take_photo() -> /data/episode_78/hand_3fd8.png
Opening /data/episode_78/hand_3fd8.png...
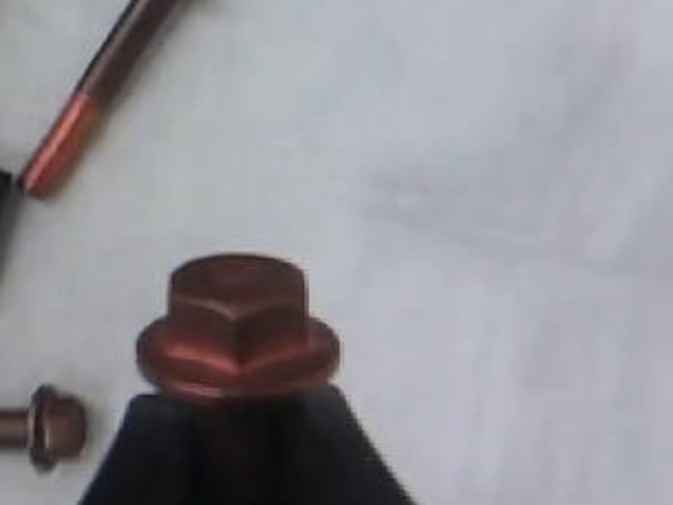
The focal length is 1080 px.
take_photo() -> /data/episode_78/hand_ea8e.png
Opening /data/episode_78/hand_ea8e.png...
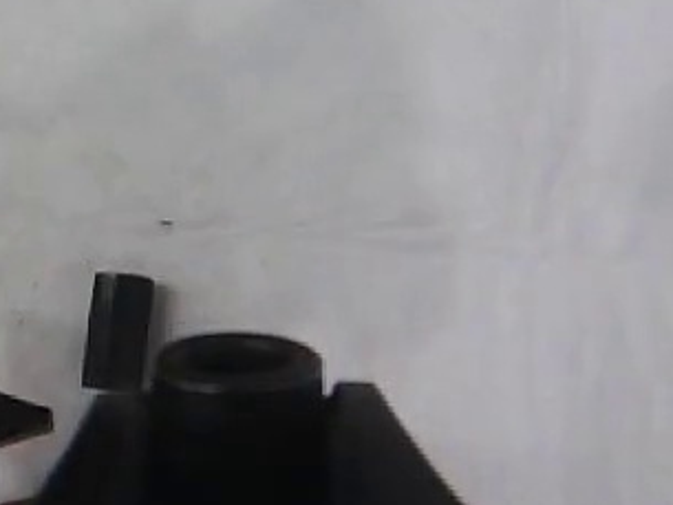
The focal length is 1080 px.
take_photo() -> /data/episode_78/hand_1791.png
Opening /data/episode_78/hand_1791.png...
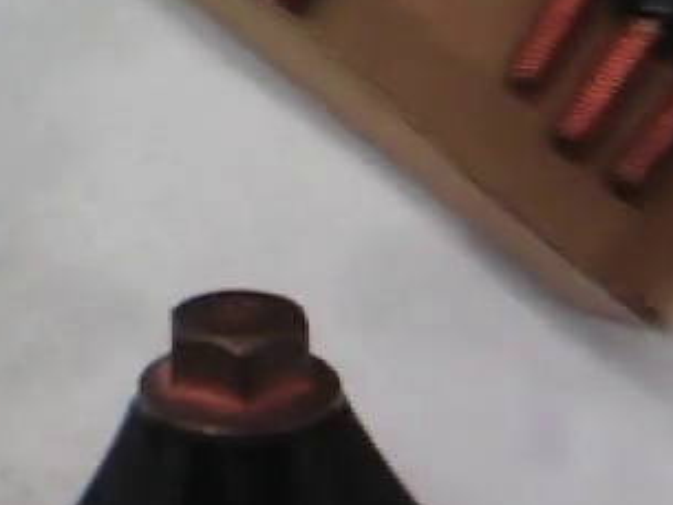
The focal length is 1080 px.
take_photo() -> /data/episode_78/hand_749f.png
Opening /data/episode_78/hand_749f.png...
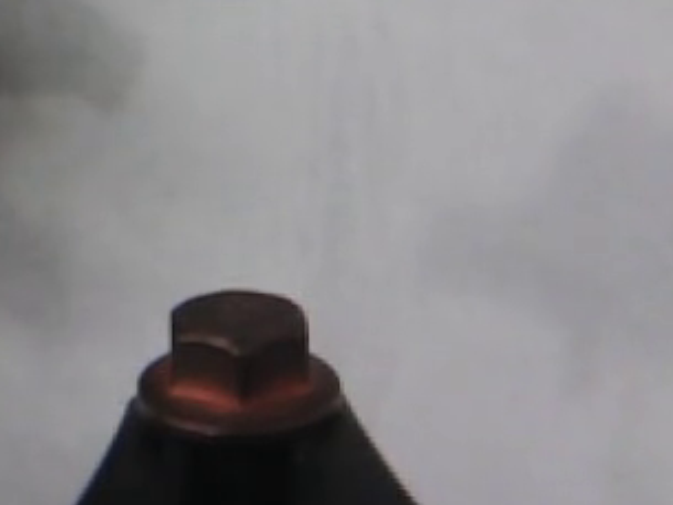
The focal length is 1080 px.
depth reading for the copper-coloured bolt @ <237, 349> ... 96 mm.
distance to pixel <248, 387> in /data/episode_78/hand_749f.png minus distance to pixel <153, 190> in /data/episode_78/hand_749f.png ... -224 mm.
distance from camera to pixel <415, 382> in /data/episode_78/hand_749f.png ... 309 mm.
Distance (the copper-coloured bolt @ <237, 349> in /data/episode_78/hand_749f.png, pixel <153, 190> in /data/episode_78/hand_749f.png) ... 232 mm.
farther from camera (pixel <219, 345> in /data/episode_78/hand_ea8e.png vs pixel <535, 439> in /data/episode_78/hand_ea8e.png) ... Pixel <535, 439> in /data/episode_78/hand_ea8e.png.
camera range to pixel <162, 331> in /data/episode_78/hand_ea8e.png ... 319 mm.
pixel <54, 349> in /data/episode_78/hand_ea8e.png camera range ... 326 mm.
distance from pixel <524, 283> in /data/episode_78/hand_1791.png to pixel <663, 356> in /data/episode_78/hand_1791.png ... 35 mm.
